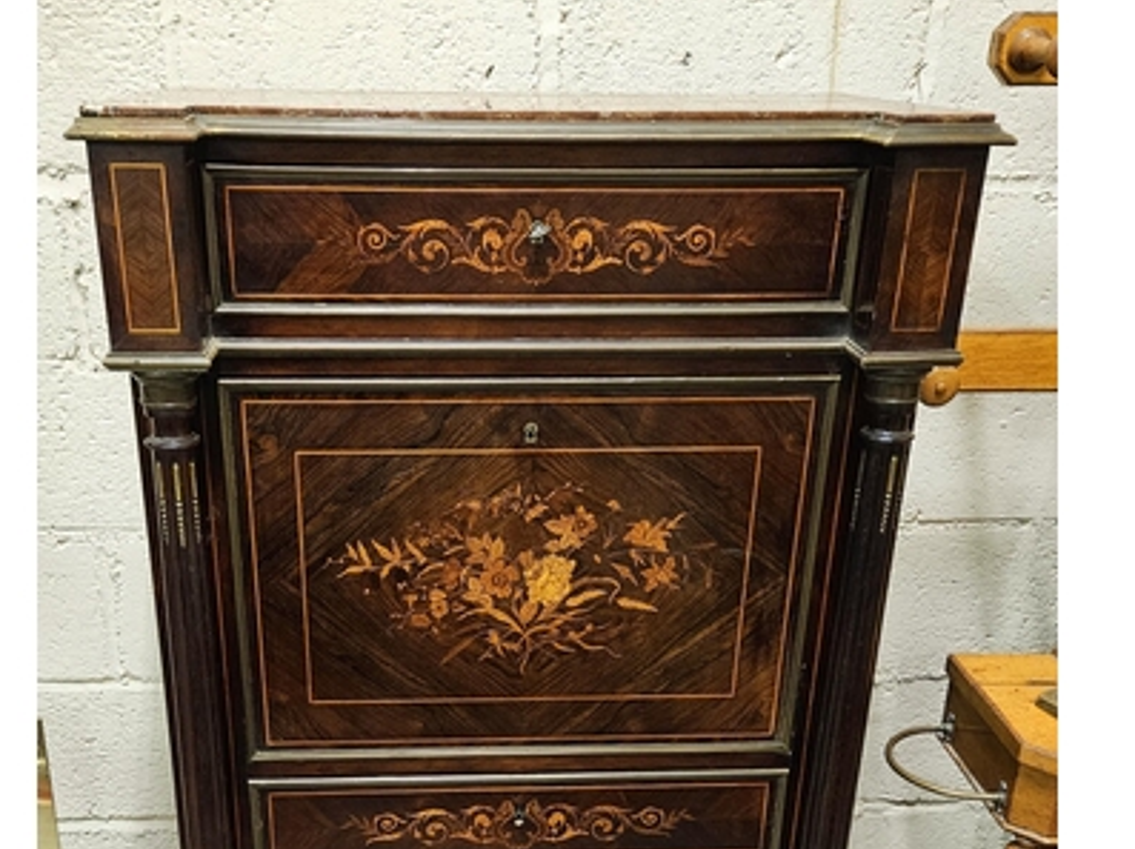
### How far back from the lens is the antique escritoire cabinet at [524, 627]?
About 2.19 m.

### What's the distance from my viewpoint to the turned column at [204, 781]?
Roughly 2.19 m from the viewpoint.

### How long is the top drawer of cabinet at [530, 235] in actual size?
It's 0.64 m long.

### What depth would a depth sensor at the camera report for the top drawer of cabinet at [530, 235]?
The camera is 2.01 m from the top drawer of cabinet at [530, 235].

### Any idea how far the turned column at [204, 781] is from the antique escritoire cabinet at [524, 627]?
It comes to 0.39 m.

